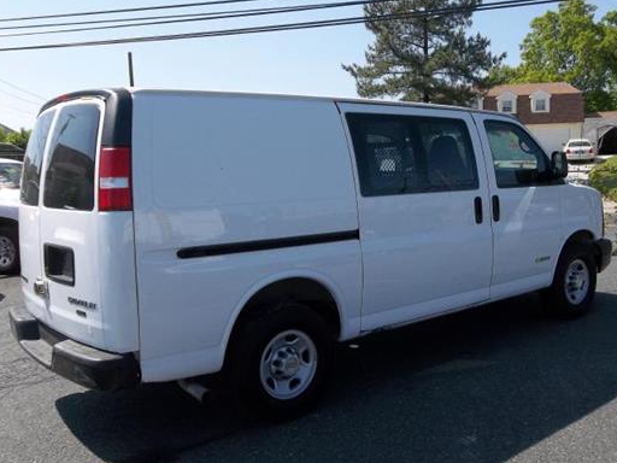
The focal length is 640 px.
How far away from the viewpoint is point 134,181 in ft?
11.3

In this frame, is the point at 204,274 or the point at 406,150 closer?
the point at 204,274

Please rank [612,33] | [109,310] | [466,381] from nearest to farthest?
[109,310] < [466,381] < [612,33]

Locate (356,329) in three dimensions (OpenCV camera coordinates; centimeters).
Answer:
(34, 69, 447)

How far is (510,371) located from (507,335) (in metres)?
1.00

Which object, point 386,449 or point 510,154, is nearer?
point 386,449

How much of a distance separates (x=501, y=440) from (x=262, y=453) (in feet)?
4.64

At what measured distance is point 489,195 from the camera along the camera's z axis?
17.1ft

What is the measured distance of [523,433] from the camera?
12.4 feet

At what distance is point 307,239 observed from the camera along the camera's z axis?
409cm

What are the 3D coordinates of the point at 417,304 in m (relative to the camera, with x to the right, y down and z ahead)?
(0.83, 0.55, 4.80)

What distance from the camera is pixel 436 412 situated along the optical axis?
414 centimetres

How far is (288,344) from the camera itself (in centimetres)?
408

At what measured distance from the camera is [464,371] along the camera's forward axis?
4.87 m

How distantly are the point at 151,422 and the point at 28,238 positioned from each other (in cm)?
150

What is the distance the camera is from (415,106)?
4928mm

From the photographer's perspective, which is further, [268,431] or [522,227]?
[522,227]

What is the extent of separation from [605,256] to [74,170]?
512 cm

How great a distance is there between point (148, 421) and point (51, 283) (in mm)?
1124

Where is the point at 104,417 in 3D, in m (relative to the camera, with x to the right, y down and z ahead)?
(-1.40, 1.28, 4.41)

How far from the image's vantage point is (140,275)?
11.4 feet

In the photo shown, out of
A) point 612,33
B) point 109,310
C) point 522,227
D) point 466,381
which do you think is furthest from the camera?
point 612,33

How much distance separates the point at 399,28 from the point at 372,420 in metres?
31.8
